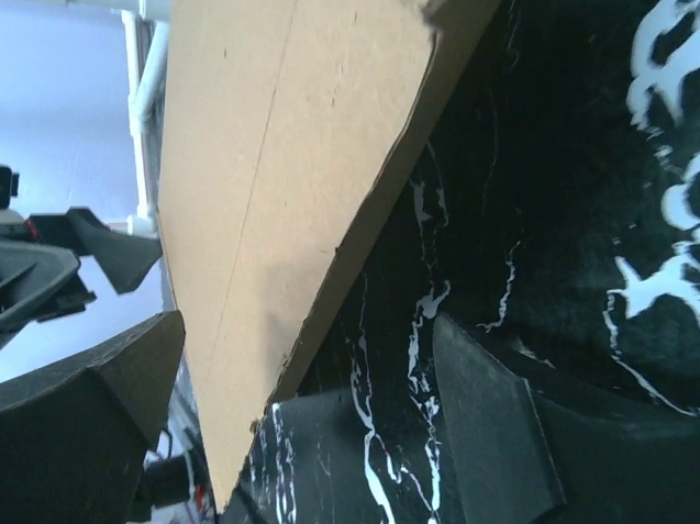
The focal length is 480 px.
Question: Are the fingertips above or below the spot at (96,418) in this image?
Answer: above

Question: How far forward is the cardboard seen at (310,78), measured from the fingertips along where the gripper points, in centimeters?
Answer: 4

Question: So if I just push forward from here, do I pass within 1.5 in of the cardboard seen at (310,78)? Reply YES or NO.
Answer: NO

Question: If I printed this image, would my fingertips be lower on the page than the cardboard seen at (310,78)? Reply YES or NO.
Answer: YES

